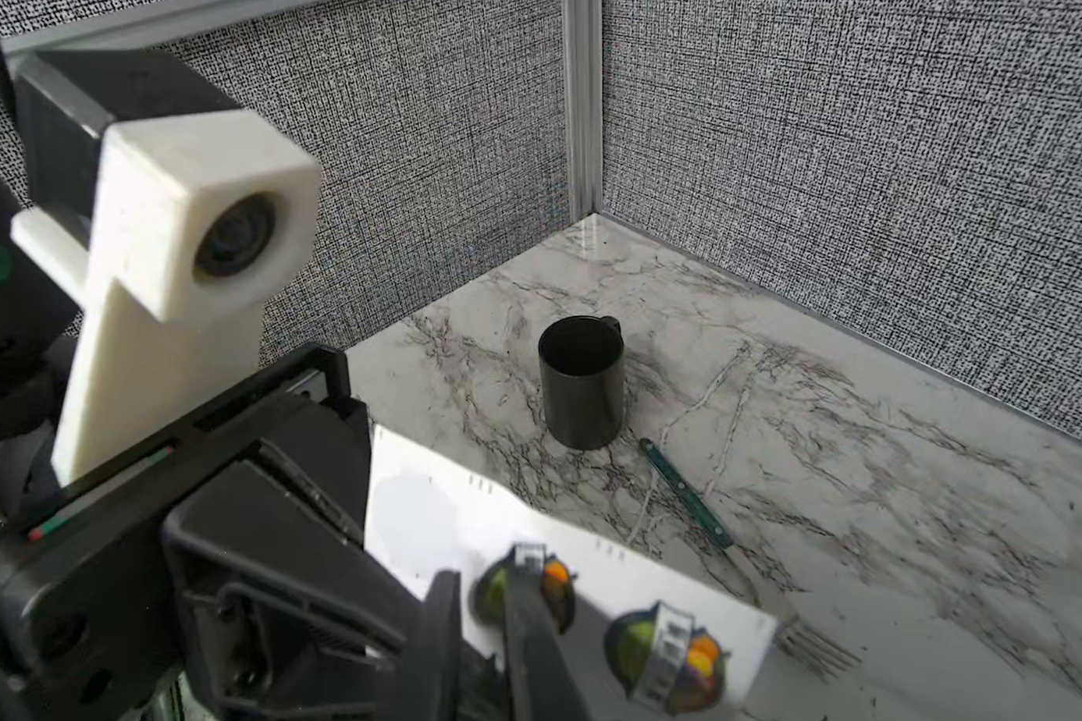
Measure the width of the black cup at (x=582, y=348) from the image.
7.6 centimeters
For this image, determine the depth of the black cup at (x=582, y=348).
54.5 centimeters
